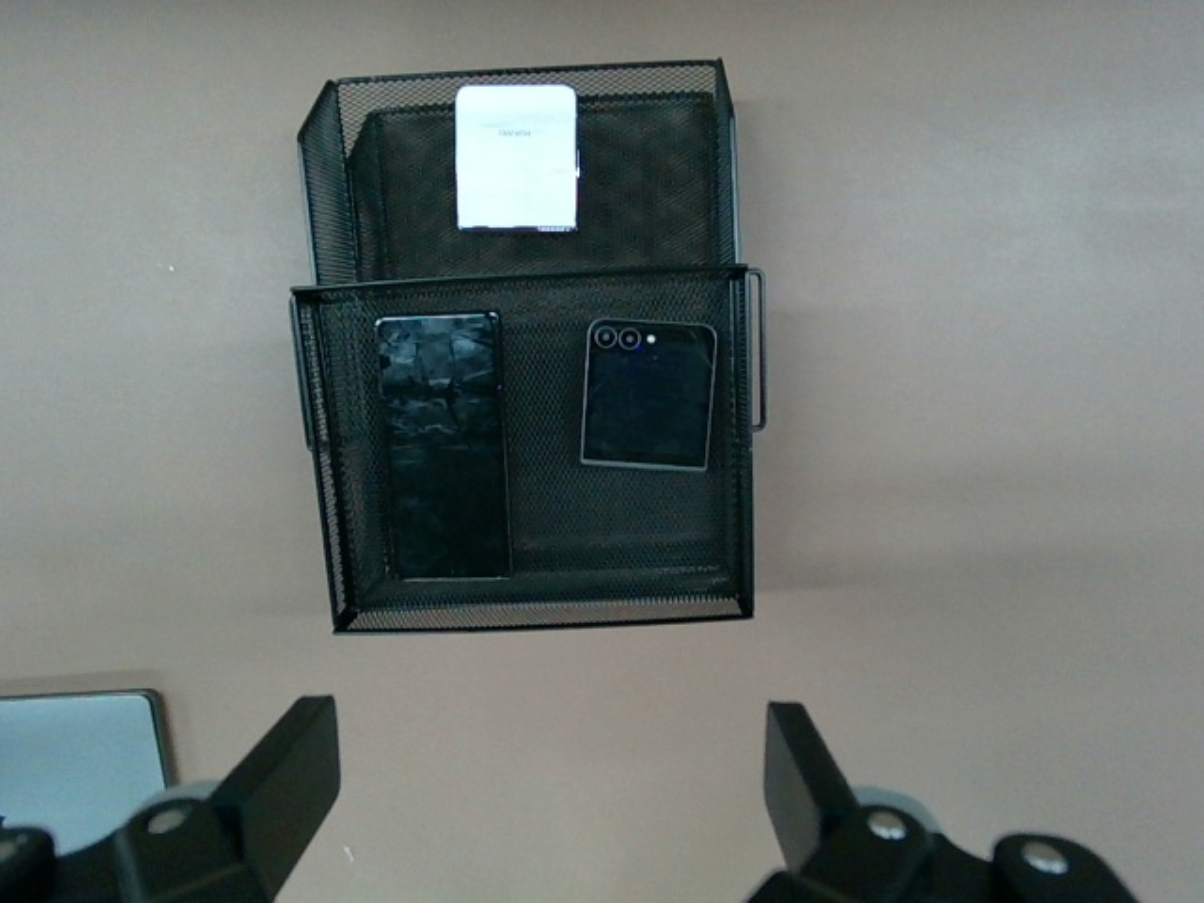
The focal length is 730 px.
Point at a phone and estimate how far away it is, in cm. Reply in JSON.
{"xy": [441, 358], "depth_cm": 41.9}
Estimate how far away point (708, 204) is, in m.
0.526
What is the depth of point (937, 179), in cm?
52.1
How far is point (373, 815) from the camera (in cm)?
61.1
